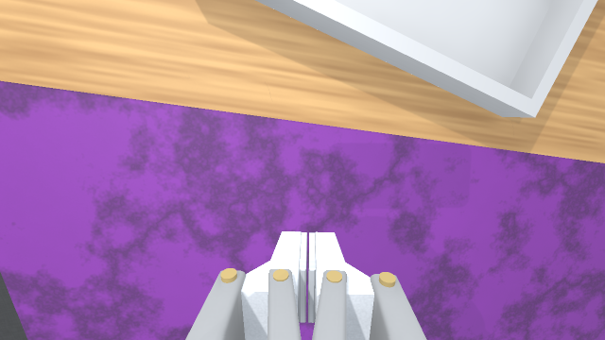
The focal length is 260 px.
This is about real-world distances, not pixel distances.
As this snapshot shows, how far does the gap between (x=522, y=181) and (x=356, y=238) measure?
0.122 metres

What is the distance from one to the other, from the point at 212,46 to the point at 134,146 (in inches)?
2.79

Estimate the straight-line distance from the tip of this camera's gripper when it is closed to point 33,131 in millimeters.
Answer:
160

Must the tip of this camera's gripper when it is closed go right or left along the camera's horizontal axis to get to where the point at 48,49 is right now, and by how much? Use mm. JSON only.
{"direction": "left", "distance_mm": 131}

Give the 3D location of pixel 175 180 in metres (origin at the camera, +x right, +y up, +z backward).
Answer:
(-0.075, -0.006, -0.154)

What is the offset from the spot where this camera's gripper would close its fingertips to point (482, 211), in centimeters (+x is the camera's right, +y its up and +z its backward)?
(12.4, 0.6, -7.7)

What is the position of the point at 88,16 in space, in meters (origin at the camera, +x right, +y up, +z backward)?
(-0.108, 0.077, -0.131)

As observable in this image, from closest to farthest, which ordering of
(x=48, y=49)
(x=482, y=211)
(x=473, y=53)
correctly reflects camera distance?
(x=48, y=49) < (x=473, y=53) < (x=482, y=211)

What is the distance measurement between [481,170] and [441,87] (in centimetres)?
6.5

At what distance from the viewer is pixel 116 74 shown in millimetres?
138

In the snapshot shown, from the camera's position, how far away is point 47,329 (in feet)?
0.542

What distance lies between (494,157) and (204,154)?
187 mm

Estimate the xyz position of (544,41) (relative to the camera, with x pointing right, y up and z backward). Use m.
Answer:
(0.138, 0.074, -0.149)

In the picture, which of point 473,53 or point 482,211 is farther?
point 482,211

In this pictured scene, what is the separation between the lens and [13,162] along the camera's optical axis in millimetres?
142

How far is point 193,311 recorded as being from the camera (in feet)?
0.572

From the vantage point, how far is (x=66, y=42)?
0.133 m

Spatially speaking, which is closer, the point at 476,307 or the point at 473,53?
the point at 473,53

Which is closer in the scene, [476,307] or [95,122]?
[95,122]

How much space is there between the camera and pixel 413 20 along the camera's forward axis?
0.482ft

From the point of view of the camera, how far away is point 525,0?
151mm

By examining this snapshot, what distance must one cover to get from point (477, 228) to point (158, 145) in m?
0.217

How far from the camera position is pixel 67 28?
13.1cm

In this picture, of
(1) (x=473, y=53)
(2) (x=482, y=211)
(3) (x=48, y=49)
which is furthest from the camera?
(2) (x=482, y=211)

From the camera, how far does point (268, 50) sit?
0.144m

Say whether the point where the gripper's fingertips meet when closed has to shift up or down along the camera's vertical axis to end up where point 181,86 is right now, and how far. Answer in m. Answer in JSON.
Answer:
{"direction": "up", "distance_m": 0.081}

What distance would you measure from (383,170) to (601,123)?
15.6 centimetres
